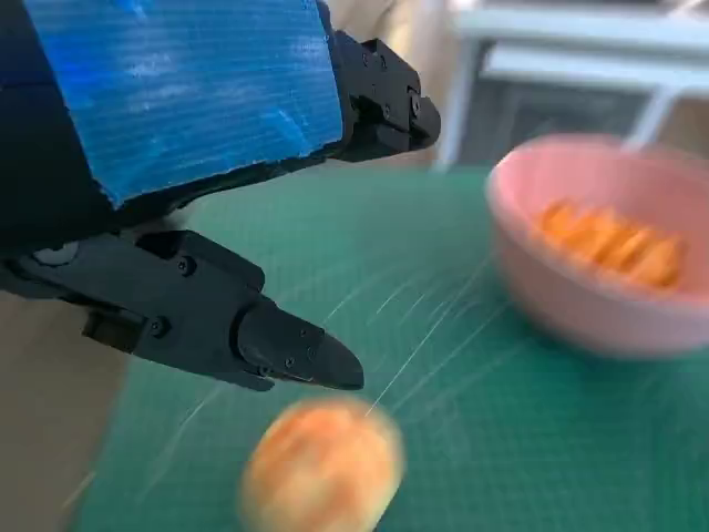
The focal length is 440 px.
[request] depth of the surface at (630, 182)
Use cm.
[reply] Roughly 35.0 cm
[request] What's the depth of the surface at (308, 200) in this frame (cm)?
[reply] Roughly 44.9 cm
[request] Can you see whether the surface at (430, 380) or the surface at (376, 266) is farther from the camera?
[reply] The surface at (376, 266)
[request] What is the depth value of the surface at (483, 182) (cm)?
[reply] Roughly 49.4 cm
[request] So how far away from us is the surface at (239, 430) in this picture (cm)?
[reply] Roughly 26.0 cm
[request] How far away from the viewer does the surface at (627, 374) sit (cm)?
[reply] Roughly 30.6 cm
